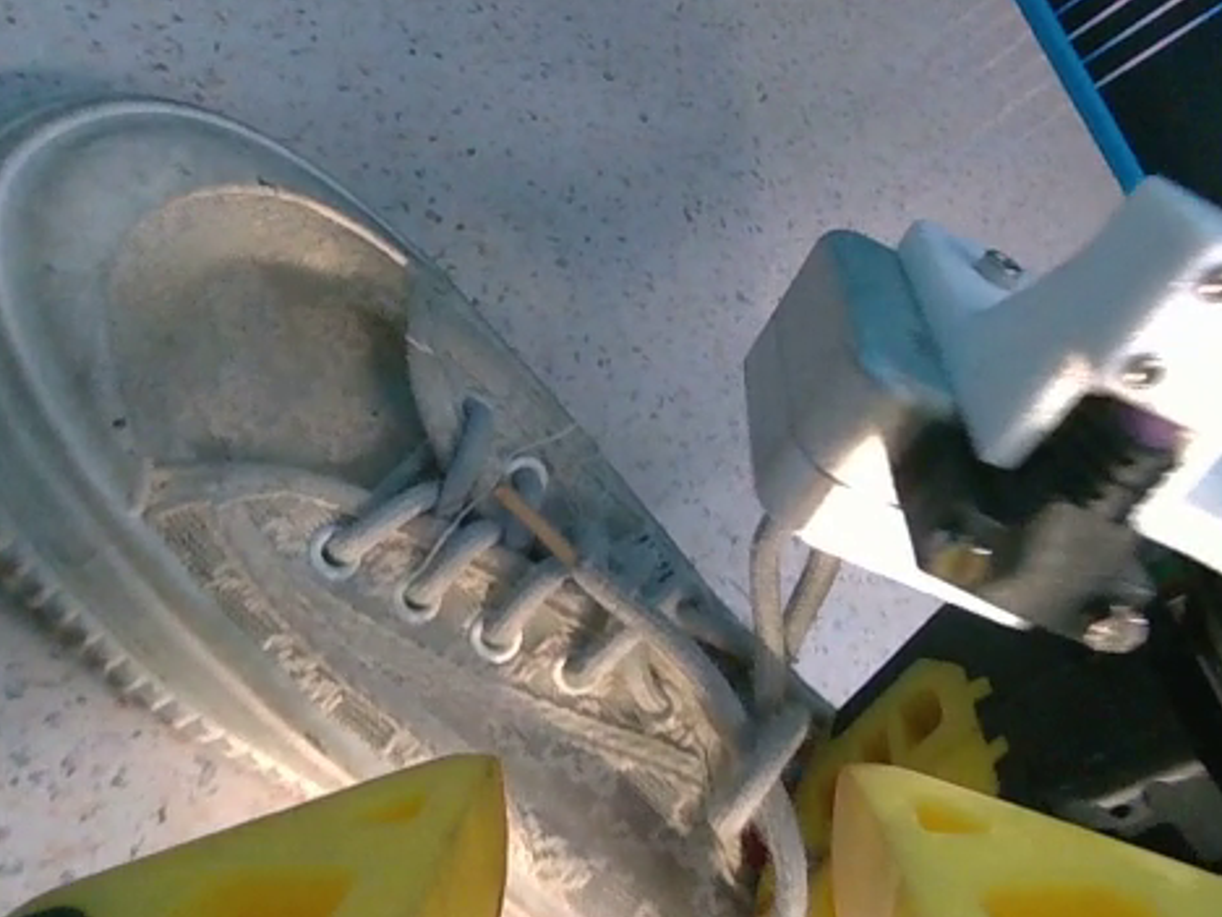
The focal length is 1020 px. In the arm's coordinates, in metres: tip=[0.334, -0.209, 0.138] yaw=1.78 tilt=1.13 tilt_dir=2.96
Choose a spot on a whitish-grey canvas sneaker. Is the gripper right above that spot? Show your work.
Whitish-grey canvas sneaker: at (194, 401)
Going straight down, the gripper lands at: (223, 908)
Gap right in the picture ≈ -0.035 m
Gap up in the picture ≈ 0.072 m
Picture right, in the arm's axes = (cos(yaw), sin(yaw)) = (cos(1.78), sin(1.78)) = (-0.208, 0.978)
Picture up, in the arm's axes = (-sin(yaw), cos(yaw)) = (-0.978, -0.208)
Move = gap right × picture right + gap up × picture up = -0.035 × (-0.208, 0.978) + 0.072 × (-0.978, -0.208) = (-0.063, -0.049) m
New position = tip + move = (0.334, -0.209) + (-0.063, -0.049) = (0.271, -0.258) m
Distance to move = √((-0.063)² + (-0.049)²) = 0.080 m
Lined up (within 0.02 m)? 0.080 ≥ 0.02, so no
